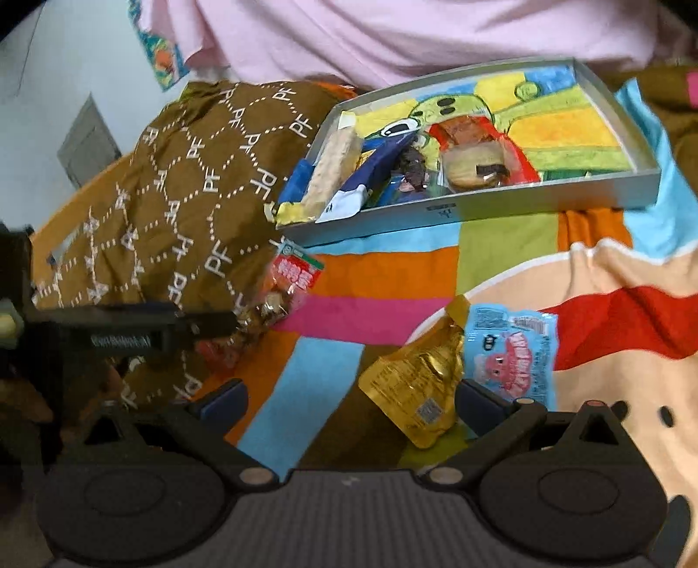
- I want to know how far the gold pouch at [418, 389] is from the camera. Tell me briefly.
- About 7.4in from the camera.
- What's the spatial distance between the tray at [480, 209] and the light blue candy packet at [511, 350]? Tell me briefly.
- About 4.3in apart.
- How far away from the viewer does the red packet at [292, 279] sit? Tell me briefly.
- 12.2in or so.
- Along the viewing direction, how far away is the tray at [480, 209]? Tell me briefly.
- About 8.8in.
- Work out how far the light blue candy packet at [511, 350] is from the camera's viewpoint. Tell me briefly.
- 7.1in.
- Estimate the distance from the camera to the spot at pixel [513, 169]. Tell me briefly.
- About 8.4in.
- Work out how far the gold pouch at [418, 389] is from the red packet at [292, 279]. Tell me briefly.
- It comes to 6.8in.
